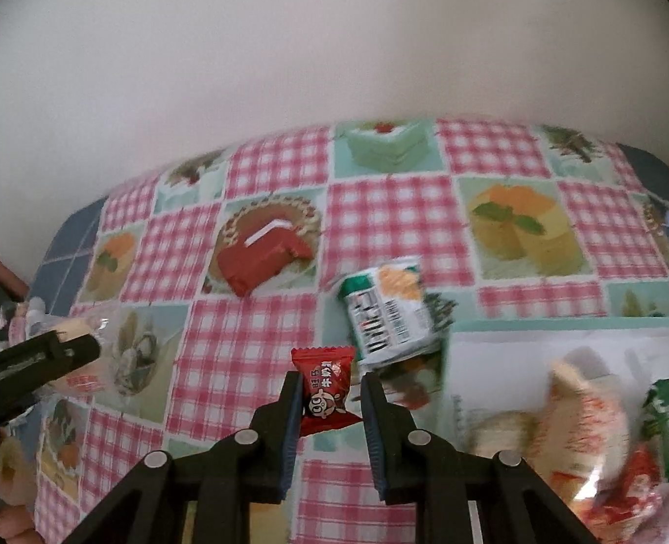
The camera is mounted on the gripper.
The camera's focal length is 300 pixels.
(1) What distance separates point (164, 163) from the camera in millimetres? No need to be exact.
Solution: 425 millimeters
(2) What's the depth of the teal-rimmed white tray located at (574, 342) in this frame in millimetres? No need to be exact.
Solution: 165 millimeters
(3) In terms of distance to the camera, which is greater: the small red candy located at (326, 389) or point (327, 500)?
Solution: point (327, 500)
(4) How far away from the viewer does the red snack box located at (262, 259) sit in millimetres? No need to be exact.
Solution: 239 millimeters
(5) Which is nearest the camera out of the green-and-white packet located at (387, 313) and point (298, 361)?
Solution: point (298, 361)
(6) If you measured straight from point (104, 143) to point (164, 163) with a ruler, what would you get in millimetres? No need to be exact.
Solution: 137 millimeters
